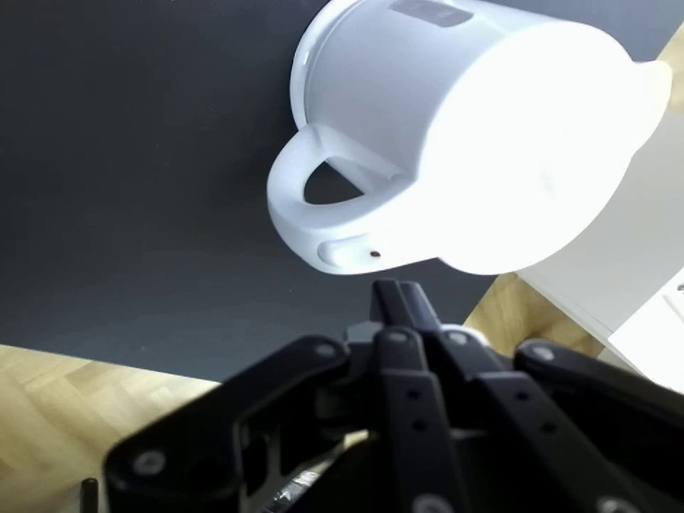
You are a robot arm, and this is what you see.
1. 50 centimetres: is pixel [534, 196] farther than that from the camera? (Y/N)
N
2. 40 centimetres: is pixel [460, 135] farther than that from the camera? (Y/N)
N
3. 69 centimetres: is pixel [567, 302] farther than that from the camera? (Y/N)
Y
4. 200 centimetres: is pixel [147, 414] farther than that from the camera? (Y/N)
N
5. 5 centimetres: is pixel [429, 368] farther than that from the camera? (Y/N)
Y
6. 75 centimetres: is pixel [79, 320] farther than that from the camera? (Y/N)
N
